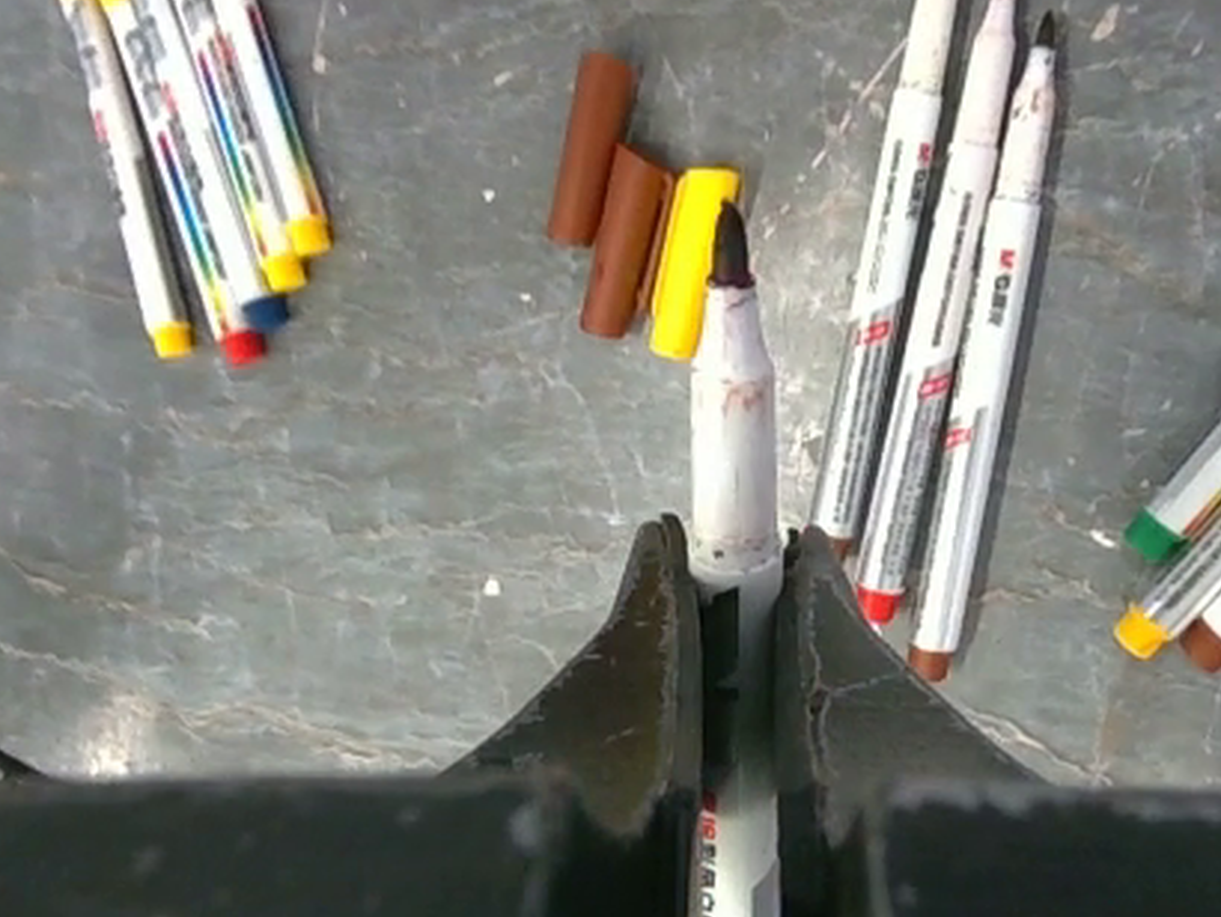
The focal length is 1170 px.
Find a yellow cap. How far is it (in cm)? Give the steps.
Position in the image: (680, 293)
Endpoints: (662, 356), (713, 169)
Apparent size = √((713 − 662)² + (356 − 169)²) = 194 px
Actual size ≈ 4.1 cm
Distance = focal length × actual size / apparent size = 1170 × 4.1 / 194 = 24.7 cm
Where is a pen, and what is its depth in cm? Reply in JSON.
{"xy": [111, 102], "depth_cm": 30.8}
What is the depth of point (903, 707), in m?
0.089
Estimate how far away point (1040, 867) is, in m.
0.033
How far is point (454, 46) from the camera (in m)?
0.275
